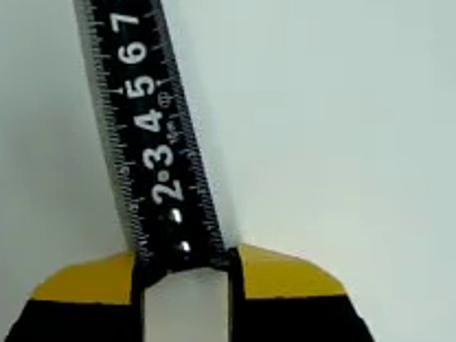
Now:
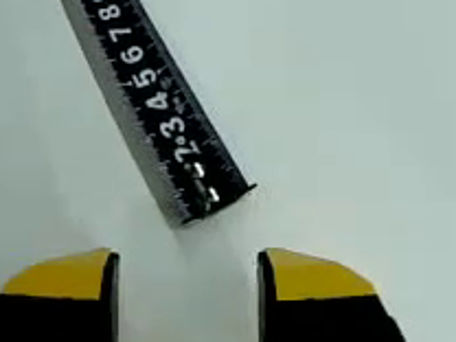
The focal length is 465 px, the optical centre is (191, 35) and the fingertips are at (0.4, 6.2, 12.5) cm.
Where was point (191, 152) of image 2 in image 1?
[163, 159]
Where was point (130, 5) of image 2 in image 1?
out of view
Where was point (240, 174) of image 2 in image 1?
[209, 197]
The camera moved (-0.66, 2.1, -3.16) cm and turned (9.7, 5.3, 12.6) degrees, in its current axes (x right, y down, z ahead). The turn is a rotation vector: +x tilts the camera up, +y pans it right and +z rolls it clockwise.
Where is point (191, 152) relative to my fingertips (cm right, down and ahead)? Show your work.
Match in image 1: (163, 159)
Lens distortion: small
Corrected for the turn = (163, 159) rotated by (-9.7, -5.3, -12.6) degrees = (155, 257)
Parallax in y = 257 - 152 = 105 px
Pixels from centre = 257 - 35 = 222 px
Depth = (focal length × move down - pixels from centre × move ahead) / parallax = (465 × 2.1 - 222 × (-3.16)) / 105 = (976.5 - (-701.52)) / 105 = 1678.02 / 105 = 16.0 cm
Right of the camera = (x - centre x) × depth / focal length = (191 - 191) × 16.0 / 465 = 0.0 cm
Down from the camera = (y - centre y) × depth / focal length = (152 - 35) × 16.0 / 465 = 4.0 cm
From the fingertips = (right, down, depth) - fingertips = (0.0, 4.0, 16.0) - (0.4, 6.2, 12.5) = (-0.4, -2.2, 3.5) cm
Between the fingers? no
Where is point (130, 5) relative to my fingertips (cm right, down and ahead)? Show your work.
Match in image 1: out of view, so can't triangulate
Depth by eye ≈ 17.7 cm
Right of the camera = (x - centre x) × depth / focal length = (130 - 191) × 17.7 / 465 = -2.3 cm
Down from the camera = (y - centre y) × depth / focal length = (5 - 35) × 17.7 / 465 = -1.1 cm
From the fingertips = (right, down, depth) - fingertips = (-2.3, -1.1, 17.7) - (0.4, 6.2, 12.5) = (-2.7, -7.3, 5.2) cm
Between the fingers? no
